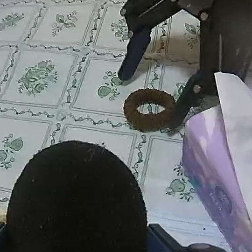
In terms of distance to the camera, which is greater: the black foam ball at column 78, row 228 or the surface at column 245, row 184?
The surface at column 245, row 184 is the farther one.

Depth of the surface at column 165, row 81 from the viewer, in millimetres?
368 millimetres.

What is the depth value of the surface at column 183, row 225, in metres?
Around 0.275 metres.

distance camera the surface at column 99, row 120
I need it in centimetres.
I'd estimate 34.5 centimetres.

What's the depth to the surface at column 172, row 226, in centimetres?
It's about 27.4 centimetres away.

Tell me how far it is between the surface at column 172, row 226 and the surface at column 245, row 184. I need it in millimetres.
They're about 78 millimetres apart.

